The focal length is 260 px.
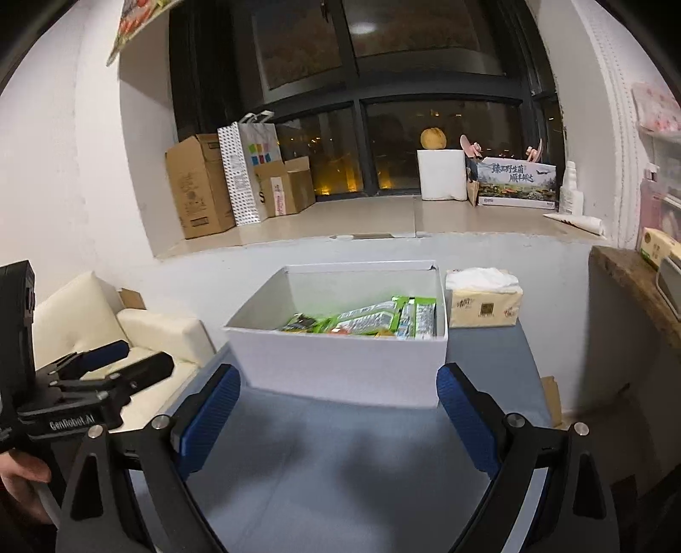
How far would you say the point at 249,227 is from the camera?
0.88 meters

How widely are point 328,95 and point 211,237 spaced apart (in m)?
0.74

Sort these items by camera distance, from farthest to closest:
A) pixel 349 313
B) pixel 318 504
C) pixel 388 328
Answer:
pixel 349 313, pixel 388 328, pixel 318 504

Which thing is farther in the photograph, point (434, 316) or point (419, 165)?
point (419, 165)

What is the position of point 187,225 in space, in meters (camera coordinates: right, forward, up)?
(-0.608, 0.926, 0.282)

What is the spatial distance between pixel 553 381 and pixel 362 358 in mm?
753

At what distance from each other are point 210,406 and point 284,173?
0.91 m

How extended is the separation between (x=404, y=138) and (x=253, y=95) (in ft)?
2.56

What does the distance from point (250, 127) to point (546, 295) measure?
110.9 centimetres

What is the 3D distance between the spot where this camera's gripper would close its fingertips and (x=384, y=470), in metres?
0.20

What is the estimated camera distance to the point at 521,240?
1.517ft

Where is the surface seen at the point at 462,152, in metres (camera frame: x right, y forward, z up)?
(0.418, 0.698, 0.468)

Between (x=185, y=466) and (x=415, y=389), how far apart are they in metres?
0.28

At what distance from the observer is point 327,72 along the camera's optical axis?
832 millimetres

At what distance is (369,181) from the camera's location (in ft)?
3.31

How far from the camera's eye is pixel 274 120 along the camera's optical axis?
96.0 centimetres

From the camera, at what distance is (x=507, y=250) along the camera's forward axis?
1.588 feet

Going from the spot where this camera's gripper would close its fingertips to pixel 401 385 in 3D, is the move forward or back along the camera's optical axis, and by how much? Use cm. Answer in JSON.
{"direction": "forward", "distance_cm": 16.3}

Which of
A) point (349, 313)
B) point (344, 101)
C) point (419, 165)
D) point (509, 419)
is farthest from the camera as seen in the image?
point (344, 101)

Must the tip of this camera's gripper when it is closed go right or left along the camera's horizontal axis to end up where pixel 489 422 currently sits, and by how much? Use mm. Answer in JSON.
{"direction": "right", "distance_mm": 52}

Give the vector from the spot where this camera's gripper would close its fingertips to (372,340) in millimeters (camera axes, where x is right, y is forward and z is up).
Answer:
(37, 138, -11)

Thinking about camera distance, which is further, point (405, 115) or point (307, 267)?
point (405, 115)

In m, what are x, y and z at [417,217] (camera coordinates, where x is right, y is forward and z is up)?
(0.215, 0.647, 0.202)

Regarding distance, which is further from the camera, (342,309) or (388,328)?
(342,309)

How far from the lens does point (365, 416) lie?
0.31 meters

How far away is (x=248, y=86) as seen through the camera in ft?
3.15

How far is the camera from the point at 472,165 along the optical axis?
0.69 meters
